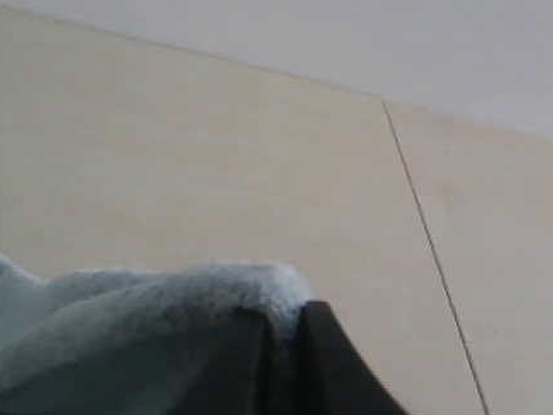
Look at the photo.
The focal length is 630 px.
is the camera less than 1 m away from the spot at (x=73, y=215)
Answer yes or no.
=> Yes.
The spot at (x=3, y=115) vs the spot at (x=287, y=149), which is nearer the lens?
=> That would be the spot at (x=3, y=115).
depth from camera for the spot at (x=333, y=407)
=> Around 0.082 m.
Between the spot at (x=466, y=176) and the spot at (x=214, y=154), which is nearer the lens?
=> The spot at (x=214, y=154) is closer.
